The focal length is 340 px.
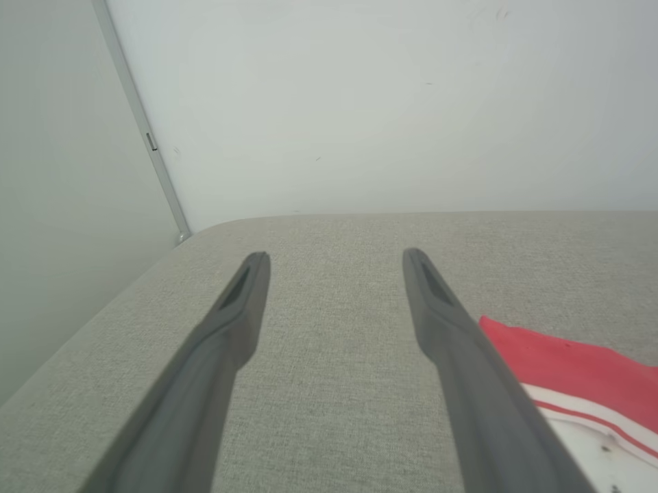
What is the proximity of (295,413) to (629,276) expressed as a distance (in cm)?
31.7

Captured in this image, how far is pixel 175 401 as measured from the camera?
6.4cm

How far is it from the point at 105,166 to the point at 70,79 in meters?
0.15

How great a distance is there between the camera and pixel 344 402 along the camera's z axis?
0.23m

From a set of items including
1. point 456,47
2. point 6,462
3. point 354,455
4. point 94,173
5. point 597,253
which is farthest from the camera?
point 94,173

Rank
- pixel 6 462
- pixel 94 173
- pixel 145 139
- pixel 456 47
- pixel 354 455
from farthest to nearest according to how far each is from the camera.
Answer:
pixel 145 139 > pixel 94 173 > pixel 456 47 > pixel 6 462 > pixel 354 455

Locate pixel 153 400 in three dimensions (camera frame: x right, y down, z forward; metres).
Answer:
(-0.032, 0.028, 0.064)

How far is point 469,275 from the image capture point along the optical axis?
322 mm

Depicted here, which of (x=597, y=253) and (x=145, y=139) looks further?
(x=145, y=139)

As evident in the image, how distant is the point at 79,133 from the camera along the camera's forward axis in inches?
22.40

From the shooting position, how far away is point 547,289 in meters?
0.29

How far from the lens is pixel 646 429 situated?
16.4cm

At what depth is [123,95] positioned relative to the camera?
25.49 inches

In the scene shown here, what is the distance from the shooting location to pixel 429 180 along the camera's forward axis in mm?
624

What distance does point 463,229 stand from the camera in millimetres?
410

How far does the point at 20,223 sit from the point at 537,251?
0.69 metres

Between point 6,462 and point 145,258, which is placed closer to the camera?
point 6,462

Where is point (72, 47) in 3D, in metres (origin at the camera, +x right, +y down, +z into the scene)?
(-0.419, -0.326, 0.547)

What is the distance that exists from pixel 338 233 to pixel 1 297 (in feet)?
1.55

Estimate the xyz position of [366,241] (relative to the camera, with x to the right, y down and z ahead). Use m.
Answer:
(0.047, -0.006, 0.416)

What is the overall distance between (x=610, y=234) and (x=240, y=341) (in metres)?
0.43

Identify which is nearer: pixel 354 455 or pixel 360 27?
pixel 354 455

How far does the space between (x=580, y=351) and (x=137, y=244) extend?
29.30 inches
